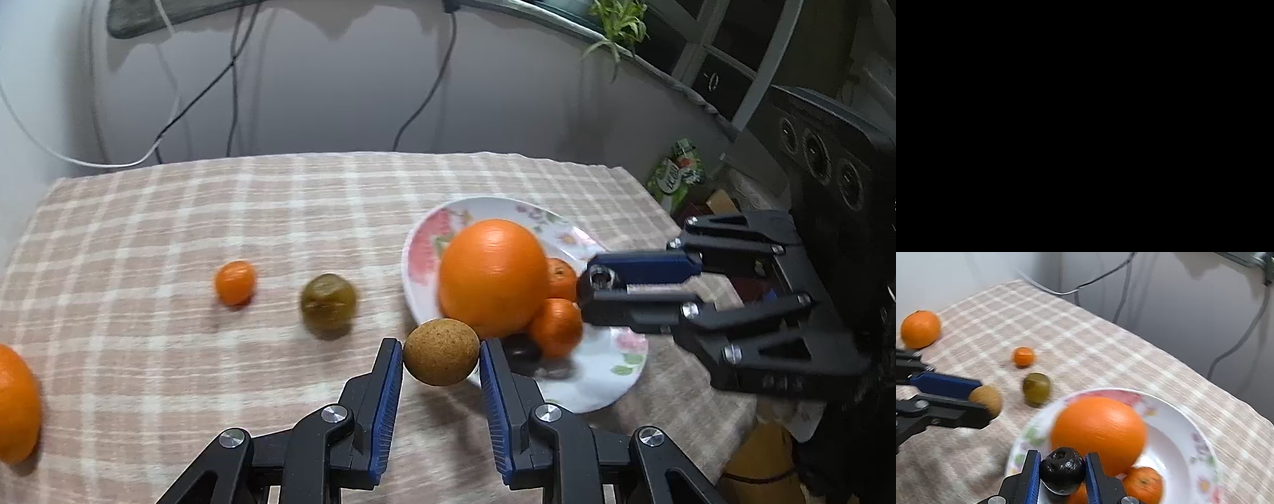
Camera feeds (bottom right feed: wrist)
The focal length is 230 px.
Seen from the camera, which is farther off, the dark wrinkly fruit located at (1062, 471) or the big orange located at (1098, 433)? The big orange is farther.
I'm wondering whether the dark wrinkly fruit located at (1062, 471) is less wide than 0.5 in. no
